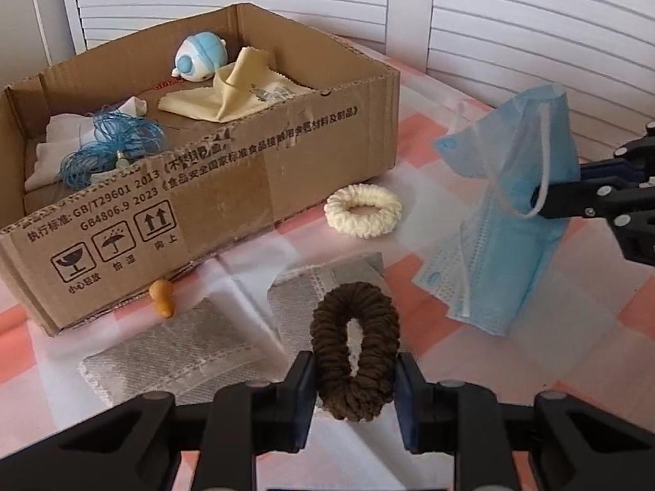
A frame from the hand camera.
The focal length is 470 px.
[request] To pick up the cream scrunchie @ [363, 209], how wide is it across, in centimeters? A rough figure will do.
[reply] That'd be about 5 centimeters.
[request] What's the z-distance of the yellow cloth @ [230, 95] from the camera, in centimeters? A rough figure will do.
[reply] The depth is 32 centimeters.
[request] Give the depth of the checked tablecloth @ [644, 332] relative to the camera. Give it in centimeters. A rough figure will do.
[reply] It's about 23 centimeters away.
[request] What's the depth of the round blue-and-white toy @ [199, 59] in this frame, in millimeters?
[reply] Roughly 379 millimeters from the viewpoint.
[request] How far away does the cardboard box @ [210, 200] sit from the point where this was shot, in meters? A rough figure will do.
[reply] Estimated at 0.24 meters.
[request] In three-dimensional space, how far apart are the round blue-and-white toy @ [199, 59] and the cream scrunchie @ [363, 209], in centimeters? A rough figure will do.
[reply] Around 22 centimeters.
